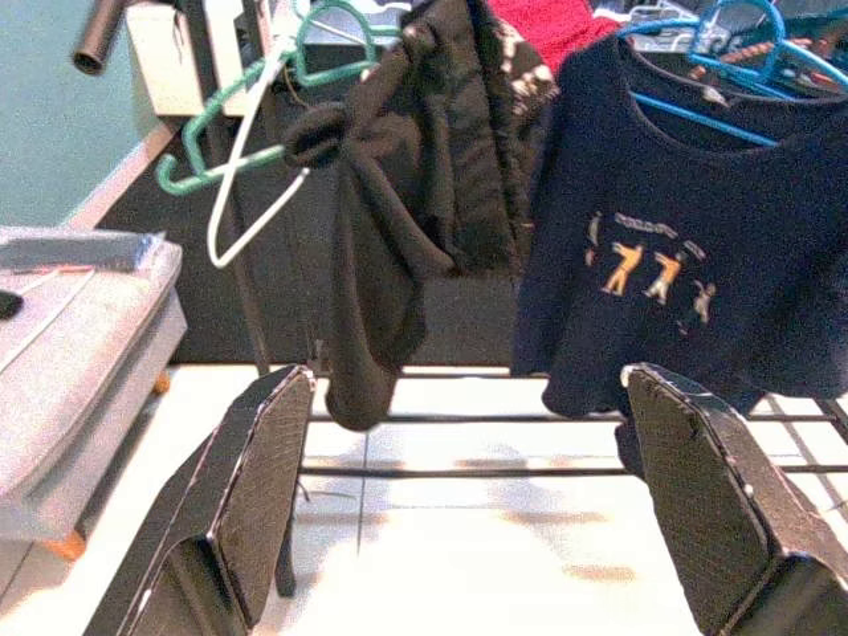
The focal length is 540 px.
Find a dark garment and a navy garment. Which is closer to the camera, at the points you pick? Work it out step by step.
Dark garment: at (425, 138), depth ≈ 43.4 cm
Navy garment: at (690, 245), depth ≈ 55.7 cm
Comparison: 43.4 < 55.7
Closer: dark garment
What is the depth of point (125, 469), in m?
1.016
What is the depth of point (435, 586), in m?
0.880
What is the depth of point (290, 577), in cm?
81.0
